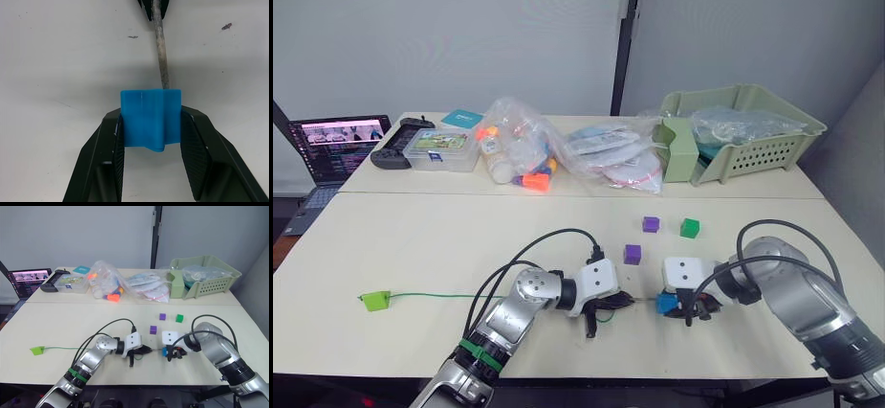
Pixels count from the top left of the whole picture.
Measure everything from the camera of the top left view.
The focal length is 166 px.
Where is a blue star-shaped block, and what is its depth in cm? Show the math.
Location: (151, 122)
Edges: (151, 89), (151, 149)
Span in pixels = 149 - 89 = 60 px
Real span ≈ 2.8 cm
Depth = focal length × real span / span in pixels = 166 × 2.8 / 60 = 7.7 cm
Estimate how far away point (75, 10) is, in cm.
10.2
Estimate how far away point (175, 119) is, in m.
0.083
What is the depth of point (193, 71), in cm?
10.5
